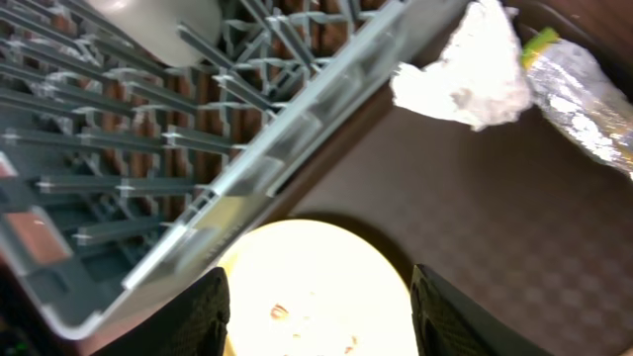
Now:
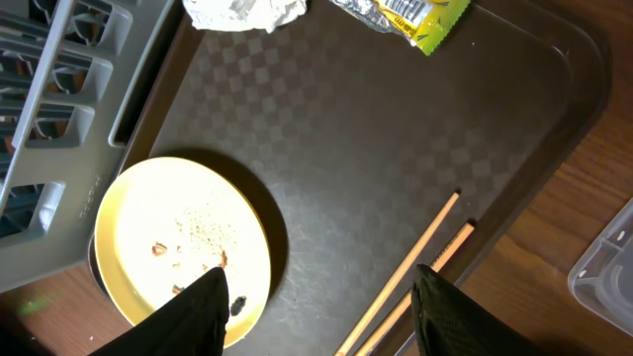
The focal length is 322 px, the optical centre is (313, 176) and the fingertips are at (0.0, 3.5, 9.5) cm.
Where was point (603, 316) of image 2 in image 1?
out of view
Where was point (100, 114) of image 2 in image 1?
[282, 167]
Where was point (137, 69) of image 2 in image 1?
[328, 131]
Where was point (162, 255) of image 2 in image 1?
[281, 320]
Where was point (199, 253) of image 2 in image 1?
[328, 330]
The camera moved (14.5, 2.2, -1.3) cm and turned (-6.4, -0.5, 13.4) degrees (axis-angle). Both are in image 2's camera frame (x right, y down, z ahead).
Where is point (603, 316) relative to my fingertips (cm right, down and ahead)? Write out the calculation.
Match in image 1: out of view, so can't triangulate
Depth by eye ~ 22.7 cm
Right of the camera ~ 20.7 cm
Down from the camera ~ 10.0 cm
From the fingertips = (right, down, depth) - fingertips = (20.7, 10.0, 22.7) - (0.0, 3.5, 9.5) = (20.7, 6.5, 13.2) cm
Between the fingers? no
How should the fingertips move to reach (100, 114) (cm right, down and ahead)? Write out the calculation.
Match in image 1: (282, 167)
Lens distortion: small
With the camera's turn undone = (282, 167) rotated by (6.4, 0.5, -13.4) degrees = (279, 138)
Disparity in x = 279 - 100 = 179 px
Pixels from centre = 279 - 313 = -34 px
Depth = (focal length * move right - pixels from centre * move ahead) / disparity = (322 * 14.5 - (-34) * (-1.3)) / 179 = (4669 - 44.2) / 179 = 4624.8 / 179 = 25.8 cm
Right of the camera ~ -17.3 cm
Down from the camera ~ -5.1 cm
From the fingertips = (right, down, depth) - fingertips = (-17.3, -5.1, 25.8) - (0.0, 3.5, 9.5) = (-17.3, -8.6, 16.3) cm
Between the fingers? no
